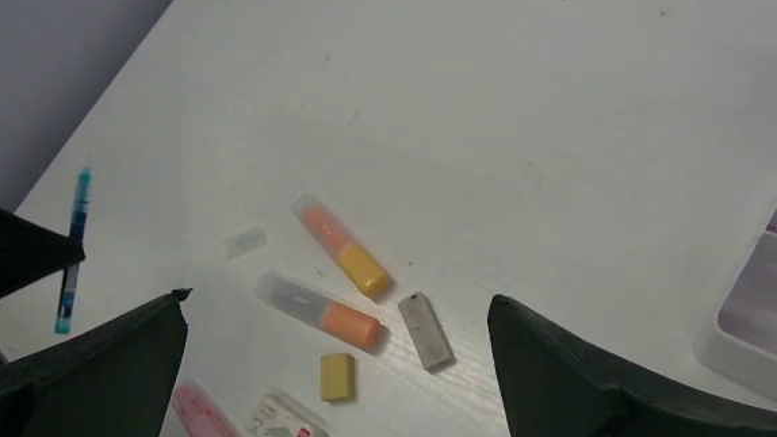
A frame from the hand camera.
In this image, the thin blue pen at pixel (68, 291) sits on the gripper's left.
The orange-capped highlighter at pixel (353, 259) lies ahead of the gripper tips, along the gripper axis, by 174 mm.
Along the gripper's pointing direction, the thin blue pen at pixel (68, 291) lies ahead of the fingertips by 117 mm.
